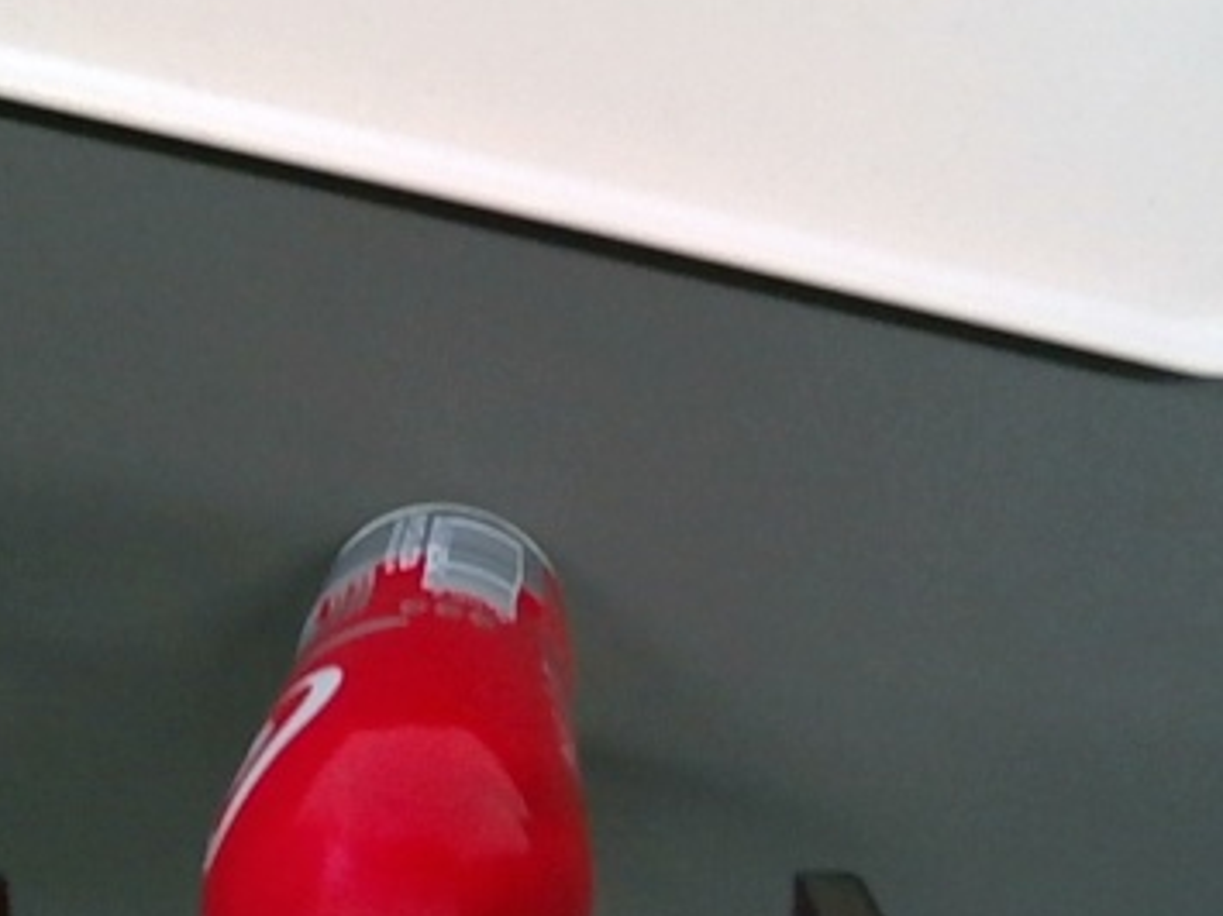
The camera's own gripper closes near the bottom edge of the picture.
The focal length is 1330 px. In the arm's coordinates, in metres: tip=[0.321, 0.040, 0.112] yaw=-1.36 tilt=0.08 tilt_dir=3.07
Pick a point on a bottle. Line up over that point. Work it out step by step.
Bottle: at (394, 876)
Going straight down, the gripper lands at: (388, 897)
Offset right in the image ≈ 0.000 m
Offset up in the image ≈ 0.001 m
Image right, in the arm's axes = (cos(yaw), sin(yaw)) = (cos(-1.36), sin(-1.36)) = (0.209, -0.978)
Image up, in the arm's axes = (-sin(yaw), cos(yaw)) = (0.978, 0.209)
Move = offset right * image right + offset up * image up = 0.000 * (0.209, -0.978) + 0.001 * (0.978, 0.209) = (0.001, 0.000) m
Goal = tip + move = (0.321, 0.040) + (0.001, 0.000) = (0.322, 0.040) m
Distance to move = sqrt(0.001^2 + 0.000^2) = 0.001 m
Lined up to begin with (within 0.02 m)? 0.001 < 0.02, so yes
